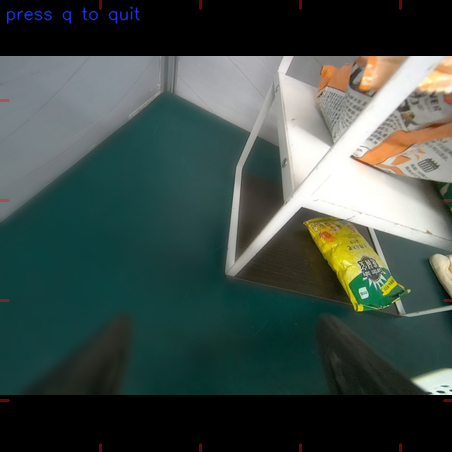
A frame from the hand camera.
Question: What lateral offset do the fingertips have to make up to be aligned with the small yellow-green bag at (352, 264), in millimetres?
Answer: right 186 mm

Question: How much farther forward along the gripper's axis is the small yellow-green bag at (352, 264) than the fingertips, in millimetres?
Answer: about 159 mm

